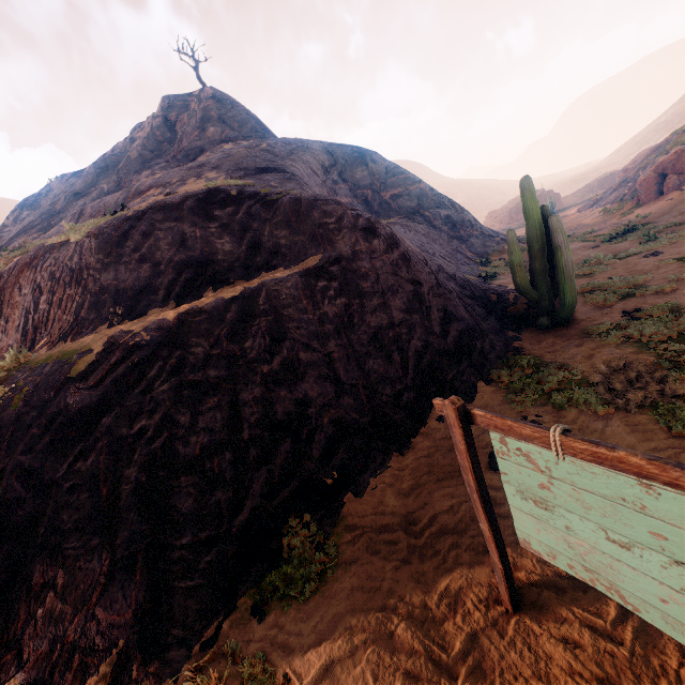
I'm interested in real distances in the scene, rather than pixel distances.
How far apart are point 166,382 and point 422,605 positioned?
4.66 m

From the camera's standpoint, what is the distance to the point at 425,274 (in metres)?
8.98

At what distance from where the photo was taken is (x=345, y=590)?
399 cm

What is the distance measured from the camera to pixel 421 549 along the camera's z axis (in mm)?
4141

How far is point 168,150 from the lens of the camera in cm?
2689

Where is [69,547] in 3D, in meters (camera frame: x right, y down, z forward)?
(-3.49, 2.62, 4.37)

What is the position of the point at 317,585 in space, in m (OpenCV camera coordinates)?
(-0.31, 2.97, 4.18)

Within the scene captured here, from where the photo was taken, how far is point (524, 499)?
268 cm

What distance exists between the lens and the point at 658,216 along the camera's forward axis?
2061 centimetres

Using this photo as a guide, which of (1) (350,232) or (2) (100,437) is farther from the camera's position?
(1) (350,232)

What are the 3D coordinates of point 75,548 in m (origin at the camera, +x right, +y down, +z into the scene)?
(-3.40, 2.62, 4.36)

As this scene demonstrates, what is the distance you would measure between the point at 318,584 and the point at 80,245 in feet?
32.7

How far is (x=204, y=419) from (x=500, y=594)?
4363mm

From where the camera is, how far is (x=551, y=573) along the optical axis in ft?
11.5

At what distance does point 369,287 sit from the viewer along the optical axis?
26.3ft

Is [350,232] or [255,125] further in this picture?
[255,125]

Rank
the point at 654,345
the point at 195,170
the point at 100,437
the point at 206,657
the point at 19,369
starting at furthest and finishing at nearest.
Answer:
the point at 195,170 → the point at 654,345 → the point at 19,369 → the point at 100,437 → the point at 206,657

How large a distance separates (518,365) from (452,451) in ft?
10.5

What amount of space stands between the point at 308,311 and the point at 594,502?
5.62m

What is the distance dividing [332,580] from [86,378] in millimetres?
4864

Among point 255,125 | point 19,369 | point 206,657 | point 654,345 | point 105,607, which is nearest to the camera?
point 206,657

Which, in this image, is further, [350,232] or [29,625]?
[350,232]

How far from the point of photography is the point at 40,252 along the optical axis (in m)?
10.2
